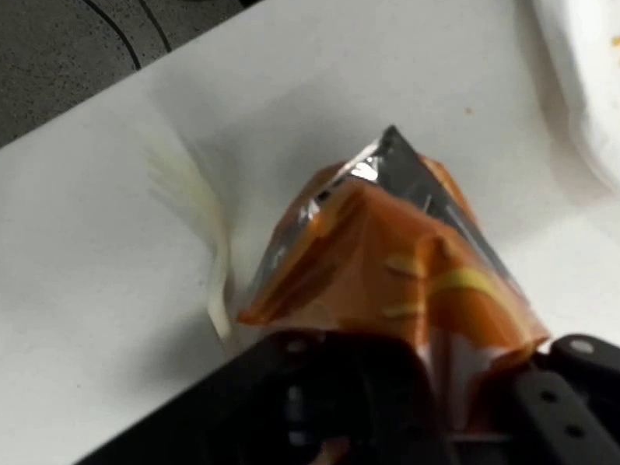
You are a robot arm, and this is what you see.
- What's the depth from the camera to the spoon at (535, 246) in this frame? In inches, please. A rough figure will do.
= Not in view.
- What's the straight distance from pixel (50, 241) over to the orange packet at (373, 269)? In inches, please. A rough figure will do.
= 5
